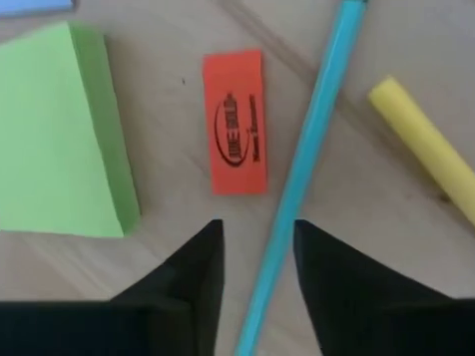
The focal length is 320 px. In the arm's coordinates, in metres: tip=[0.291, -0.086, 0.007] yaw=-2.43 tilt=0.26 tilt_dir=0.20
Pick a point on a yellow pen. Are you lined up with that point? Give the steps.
Yellow pen: at (458, 186)
Spot straight below the gripper: (266, 220)
Gap right in the image ≈ 0.060 m
Gap up in the image ≈ 0.018 m
Image right, in the arm's axes = (cos(yaw), sin(yaw)) = (cos(-2.43), sin(-2.43)) = (-0.757, -0.653)
Image up, in the arm's axes = (-sin(yaw), cos(yaw)) = (0.653, -0.757)
Move = gap right × image right + gap up × image up = 0.060 × (-0.757, -0.653) + 0.018 × (0.653, -0.757) = (-0.034, -0.053) m
Target = tip + move = (0.291, -0.086) + (-0.034, -0.053) = (0.257, -0.139) m
Length of the move = √((-0.034)² + (-0.053)²) = 0.063 m
Lined up (within 0.02 m)? 0.063 ≥ 0.02, so no
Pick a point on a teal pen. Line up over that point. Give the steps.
Teal pen: at (302, 168)
Spot straight below the gripper: (266, 220)
Gap right in the image ≈ 0.012 m
Gap up in the image ≈ 0.021 m
Image right, in the arm's axes = (cos(yaw), sin(yaw)) = (cos(-2.43), sin(-2.43)) = (-0.757, -0.653)
Image up, in the arm's axes = (-sin(yaw), cos(yaw)) = (0.653, -0.757)
Move = gap right × image right + gap up × image up = 0.012 × (-0.757, -0.653) + 0.021 × (0.653, -0.757) = (0.005, -0.024) m
Target = tip + move = (0.291, -0.086) + (0.005, -0.024) = (0.296, -0.110) m
Length of the move = √(0.005² + (-0.024)²) = 0.025 m
Lined up before the move (within 0.02 m)? 0.025 ≥ 0.02, so no
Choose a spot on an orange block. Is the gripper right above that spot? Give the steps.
Orange block: at (236, 123)
Spot straight below the gripper: (266, 220)
Gap right in the image ≈ -0.011 m
Gap up in the image ≈ 0.037 m
Image right, in the arm's axes = (cos(yaw), sin(yaw)) = (cos(-2.43), sin(-2.43)) = (-0.757, -0.653)
Image up, in the arm's axes = (-sin(yaw), cos(yaw)) = (0.653, -0.757)
Move = gap right × image right + gap up × image up = -0.011 × (-0.757, -0.653) + 0.037 × (0.653, -0.757) = (0.032, -0.021) m
Target = tip + move = (0.291, -0.086) + (0.032, -0.021) = (0.323, -0.107) m
Length of the move = √(0.032² + (-0.021)²) = 0.038 m
Lined up (within 0.02 m)? 0.038 ≥ 0.02, so no
